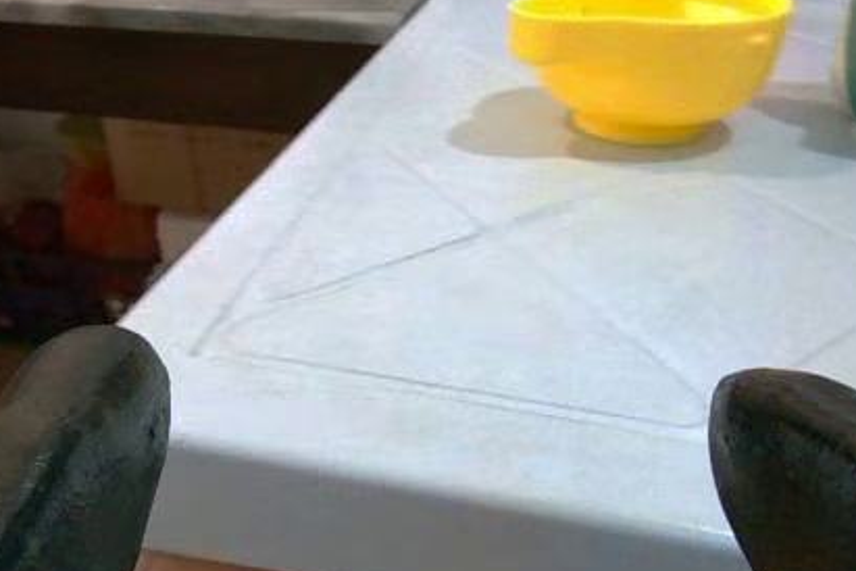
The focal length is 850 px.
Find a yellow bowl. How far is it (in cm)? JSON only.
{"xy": [650, 53], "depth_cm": 31.9}
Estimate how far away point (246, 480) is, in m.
0.199
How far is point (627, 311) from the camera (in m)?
0.251
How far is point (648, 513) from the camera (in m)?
0.183
